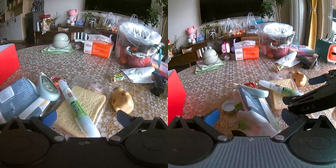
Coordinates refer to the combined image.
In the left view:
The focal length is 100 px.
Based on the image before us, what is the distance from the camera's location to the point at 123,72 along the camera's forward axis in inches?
13.90

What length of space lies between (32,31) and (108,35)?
1.939 m

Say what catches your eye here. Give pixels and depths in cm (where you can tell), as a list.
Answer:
- red box [2,64]
- plastic bag [139,32]: 29.5 cm
- white-and-green tube [76,104]: 16.8 cm
- bagged bread slice [89,102]: 19.0 cm

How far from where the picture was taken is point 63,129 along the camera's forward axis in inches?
6.17

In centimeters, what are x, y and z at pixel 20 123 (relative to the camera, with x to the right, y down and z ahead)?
(-5.5, 3.3, 6.4)

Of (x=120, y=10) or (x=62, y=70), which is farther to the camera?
(x=120, y=10)

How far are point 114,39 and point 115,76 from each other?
4.443 ft

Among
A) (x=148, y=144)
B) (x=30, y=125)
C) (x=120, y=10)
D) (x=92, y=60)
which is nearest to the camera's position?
(x=148, y=144)

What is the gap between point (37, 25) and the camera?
73.63 inches

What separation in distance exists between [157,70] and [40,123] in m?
0.507

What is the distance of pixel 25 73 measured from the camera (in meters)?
0.313

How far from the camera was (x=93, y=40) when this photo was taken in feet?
1.395

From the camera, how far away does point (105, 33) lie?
1.448 m

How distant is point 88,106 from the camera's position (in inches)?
7.28

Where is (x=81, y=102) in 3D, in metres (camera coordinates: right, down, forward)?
(-0.005, 0.037, 0.190)

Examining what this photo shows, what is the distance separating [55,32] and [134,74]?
75.78 inches

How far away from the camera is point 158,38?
0.286 m

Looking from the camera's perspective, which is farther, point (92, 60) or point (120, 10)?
point (120, 10)
